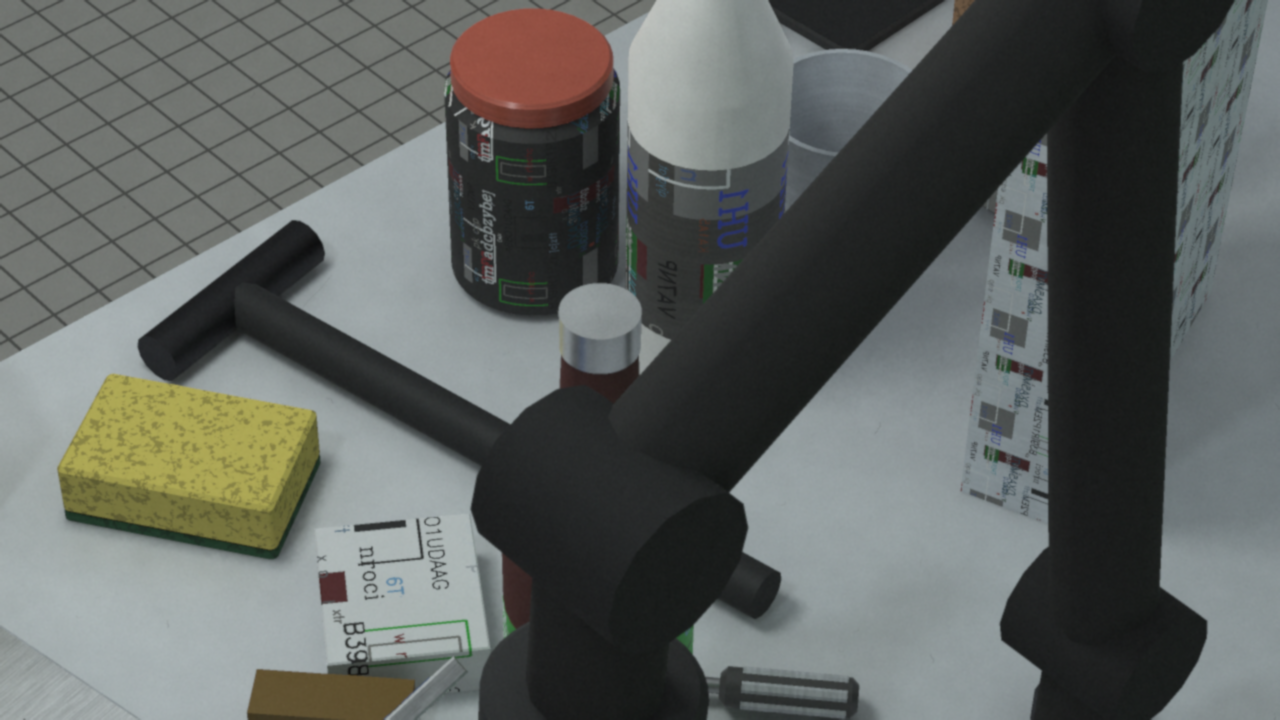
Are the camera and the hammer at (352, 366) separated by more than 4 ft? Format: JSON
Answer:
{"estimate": true}
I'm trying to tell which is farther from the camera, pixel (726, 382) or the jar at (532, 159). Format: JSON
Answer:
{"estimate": "jar at (532, 159)"}
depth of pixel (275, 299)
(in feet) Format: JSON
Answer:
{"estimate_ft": 4.9}
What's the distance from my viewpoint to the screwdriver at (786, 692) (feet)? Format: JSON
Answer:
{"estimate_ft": 4.3}
